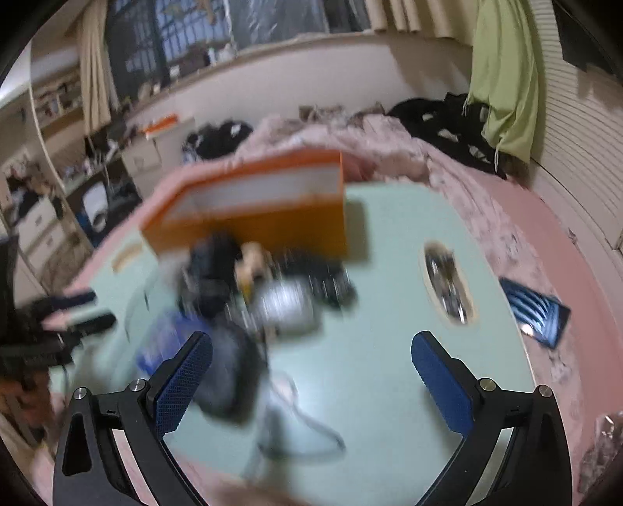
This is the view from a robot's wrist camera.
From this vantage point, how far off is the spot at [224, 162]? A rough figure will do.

45 in.

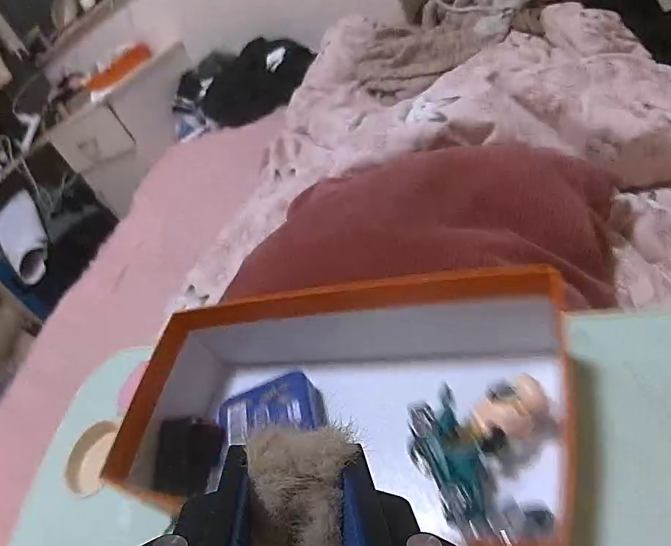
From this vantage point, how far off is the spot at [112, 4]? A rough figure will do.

43 in.

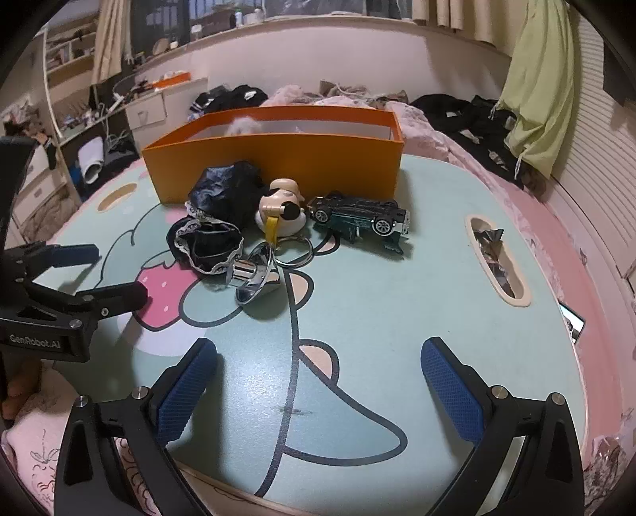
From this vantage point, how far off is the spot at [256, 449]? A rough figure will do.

3 in.

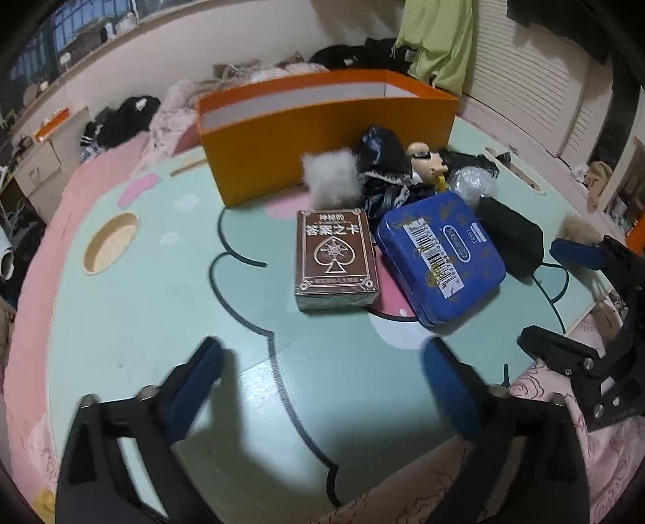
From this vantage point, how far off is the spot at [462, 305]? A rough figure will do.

4 in.

